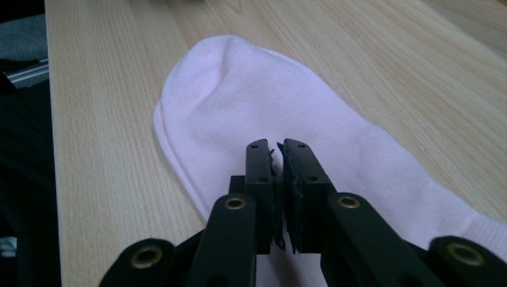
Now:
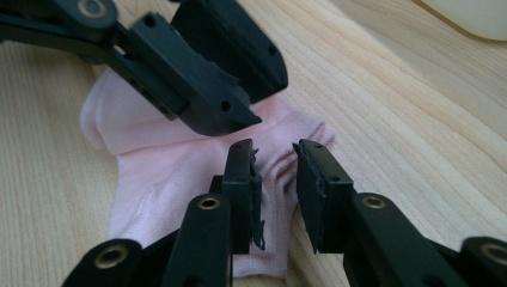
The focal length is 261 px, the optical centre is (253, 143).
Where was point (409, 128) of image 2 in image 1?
out of view
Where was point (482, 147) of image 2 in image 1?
out of view
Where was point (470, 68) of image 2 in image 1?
out of view
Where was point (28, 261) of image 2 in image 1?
hidden
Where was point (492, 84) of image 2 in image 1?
out of view
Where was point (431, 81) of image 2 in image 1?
out of view
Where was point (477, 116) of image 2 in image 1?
out of view
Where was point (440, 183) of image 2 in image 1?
out of view
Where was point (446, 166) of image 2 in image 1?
out of view
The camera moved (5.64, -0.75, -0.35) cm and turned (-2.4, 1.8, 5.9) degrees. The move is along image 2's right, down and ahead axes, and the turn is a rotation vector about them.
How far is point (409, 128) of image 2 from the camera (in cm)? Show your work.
Same point in image 1: out of view, so can't triangulate
Depth ≈ 12.3 cm
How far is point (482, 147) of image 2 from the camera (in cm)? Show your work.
Same point in image 1: out of view, so can't triangulate
Depth ≈ 11.6 cm
